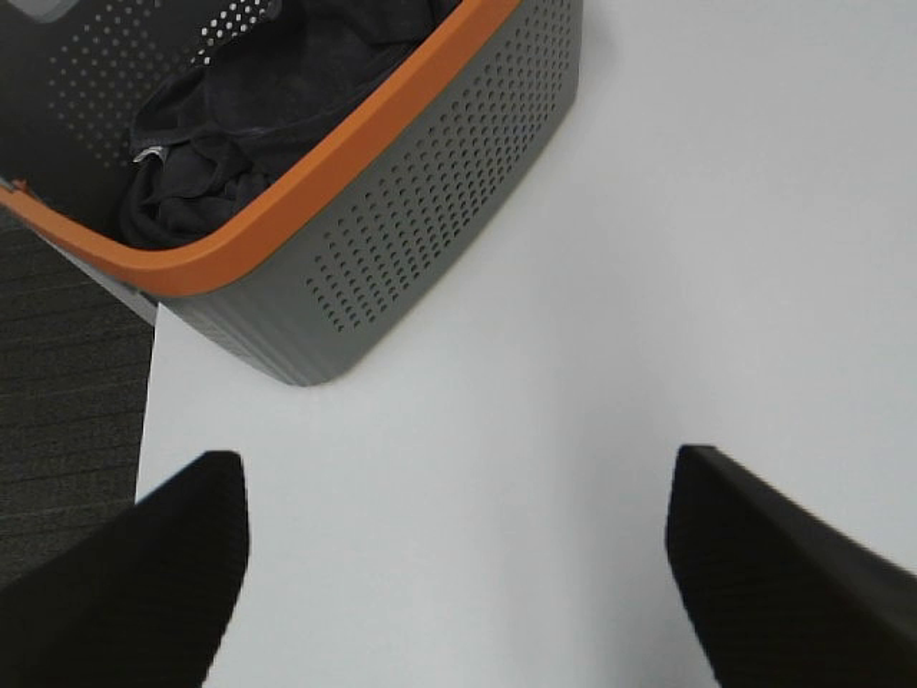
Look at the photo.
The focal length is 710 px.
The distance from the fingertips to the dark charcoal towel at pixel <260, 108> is 428 mm.
